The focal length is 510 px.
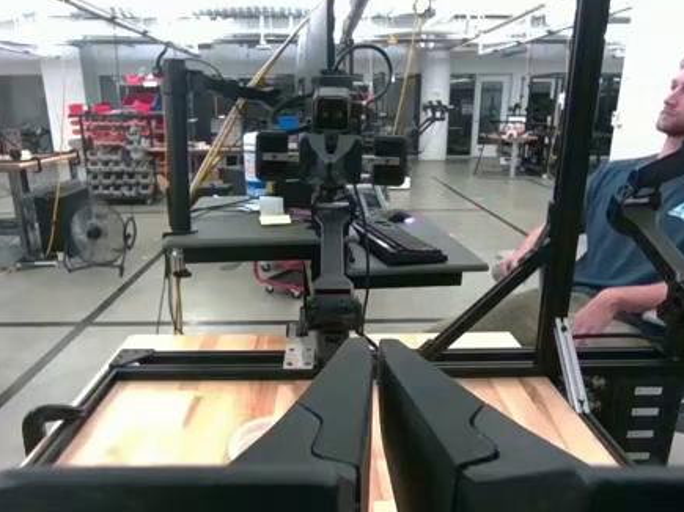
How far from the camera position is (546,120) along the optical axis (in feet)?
15.40

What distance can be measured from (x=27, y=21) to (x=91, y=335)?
3397 mm

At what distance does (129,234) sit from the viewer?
3.84 metres

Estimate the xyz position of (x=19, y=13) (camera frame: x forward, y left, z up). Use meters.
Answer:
(4.398, 2.820, 2.123)

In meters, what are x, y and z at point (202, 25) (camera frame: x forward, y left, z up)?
(4.572, 1.256, 2.061)

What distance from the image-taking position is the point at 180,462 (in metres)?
0.63

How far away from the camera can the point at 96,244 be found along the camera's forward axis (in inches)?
145.20

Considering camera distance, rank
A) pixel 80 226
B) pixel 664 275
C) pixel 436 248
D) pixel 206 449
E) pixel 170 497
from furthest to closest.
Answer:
pixel 80 226, pixel 436 248, pixel 664 275, pixel 206 449, pixel 170 497

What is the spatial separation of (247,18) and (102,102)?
62.08 inches

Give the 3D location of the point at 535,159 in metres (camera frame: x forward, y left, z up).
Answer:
(4.780, -1.787, 0.892)

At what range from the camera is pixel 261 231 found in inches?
46.92

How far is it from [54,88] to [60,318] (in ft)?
9.34

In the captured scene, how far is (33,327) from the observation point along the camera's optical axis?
8.988 feet

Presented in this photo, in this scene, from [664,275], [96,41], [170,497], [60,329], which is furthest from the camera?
[96,41]

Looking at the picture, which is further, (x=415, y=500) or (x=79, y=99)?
(x=79, y=99)

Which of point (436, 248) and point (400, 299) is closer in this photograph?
point (436, 248)

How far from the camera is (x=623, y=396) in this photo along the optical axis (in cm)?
85.2

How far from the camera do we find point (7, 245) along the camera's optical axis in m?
3.92

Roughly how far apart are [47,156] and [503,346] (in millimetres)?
4062

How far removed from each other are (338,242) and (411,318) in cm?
197.8

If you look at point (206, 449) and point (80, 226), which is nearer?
point (206, 449)

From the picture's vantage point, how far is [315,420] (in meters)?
0.07

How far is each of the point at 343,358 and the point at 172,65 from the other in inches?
44.62
